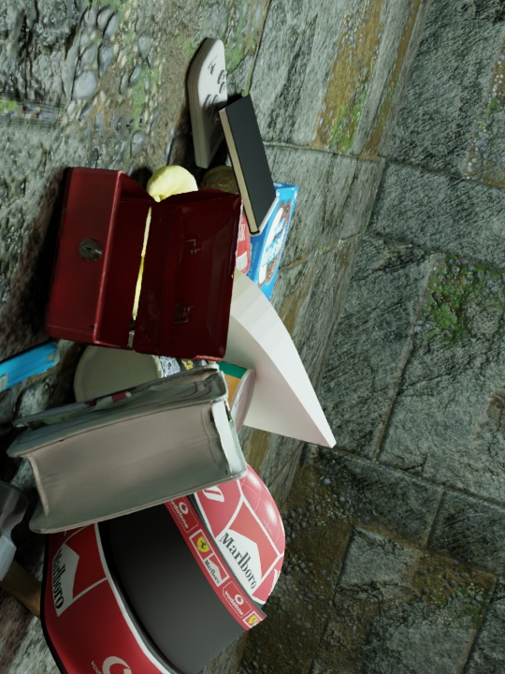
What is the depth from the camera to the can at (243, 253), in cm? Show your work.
Edge pixels: (215, 166), (246, 274)
True size parallel to the image plane ≈ 14.8 cm
Apparent size = √((246 − 215)² + (274 − 166)²) = 112 px
Focal length ≈ 860 px
Distance = focal length × true size ÷ apparent size = 860 × 14.8 ÷ 112 = 113.6 cm
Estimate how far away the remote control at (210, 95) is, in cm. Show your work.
Edge pixels: (204, 39), (210, 163)
True size parallel to the image plane ≈ 14.5 cm
Apparent size = √((210 − 204)² + (163 − 39)²) = 124 px
Distance = focal length × true size ÷ apparent size = 860 × 14.5 ÷ 124 = 100.6 cm
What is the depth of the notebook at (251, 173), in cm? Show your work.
Edge pixels: (229, 103), (262, 229)
True size parallel to the image plane ≈ 16.2 cm
Apparent size = √((262 − 229)² + (229 − 103)²) = 130 px
Distance = focal length × true size ÷ apparent size = 860 × 16.2 ÷ 130 = 107.2 cm
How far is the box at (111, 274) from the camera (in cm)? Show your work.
Edge pixels: (56, 250), (234, 275)
True size parallel to the image plane ≈ 16.5 cm
Apparent size = √((234 − 56)² + (275 − 250)²) = 180 px
Distance = focal length × true size ÷ apparent size = 860 × 16.5 ÷ 180 = 78.8 cm
